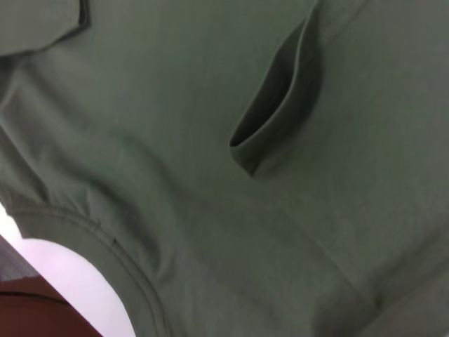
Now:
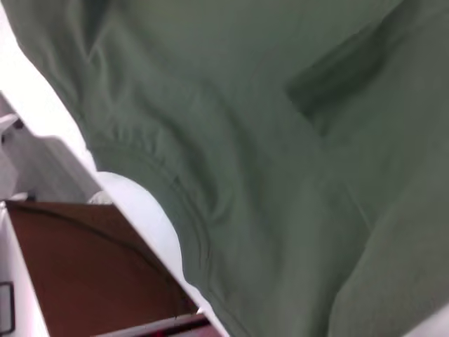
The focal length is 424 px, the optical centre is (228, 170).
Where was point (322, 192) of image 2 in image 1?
[264, 233]
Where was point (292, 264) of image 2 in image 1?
[248, 314]
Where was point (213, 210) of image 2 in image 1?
[158, 268]
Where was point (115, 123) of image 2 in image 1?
[40, 190]
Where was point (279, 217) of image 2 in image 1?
[226, 265]
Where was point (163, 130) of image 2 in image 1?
[91, 190]
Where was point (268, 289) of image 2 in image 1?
out of view
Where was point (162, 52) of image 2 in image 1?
[77, 107]
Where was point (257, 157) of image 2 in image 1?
[193, 205]
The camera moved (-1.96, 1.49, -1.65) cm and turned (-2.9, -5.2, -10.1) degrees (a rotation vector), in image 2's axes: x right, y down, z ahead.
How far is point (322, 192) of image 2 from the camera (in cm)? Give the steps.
In image 1: (264, 233)
Lens distortion: small
Without the rotation = (264, 233) rotated by (2.9, 5.2, 10.1) degrees = (293, 221)
Disparity in x = 293 - 322 = -29 px
Pixels from centre = 293 - 228 = 65 px
Depth = (focal length × move right - pixels from centre × move ahead) / disparity = (424 × (-1.96) - 65 × (-1.65)) / (-29) = (-831.04 - (-107.25)) / (-29) = -723.79 / (-29) = 25.0 cm
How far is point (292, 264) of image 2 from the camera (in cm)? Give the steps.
In image 1: (248, 314)
Lens distortion: small
Without the rotation = (248, 314) rotated by (2.9, 5.2, 10.1) degrees = (262, 296)
Disparity in y = 296 - 264 = 32 px
Pixels from centre = 296 - 170 = 126 px
Depth = (focal length × move down - pixels from centre × move ahead) / disparity = (424 × 1.49 - 126 × (-1.65)) / 32 = (631.76 - (-207.9)) / 32 = 839.66 / 32 = 26.2 cm
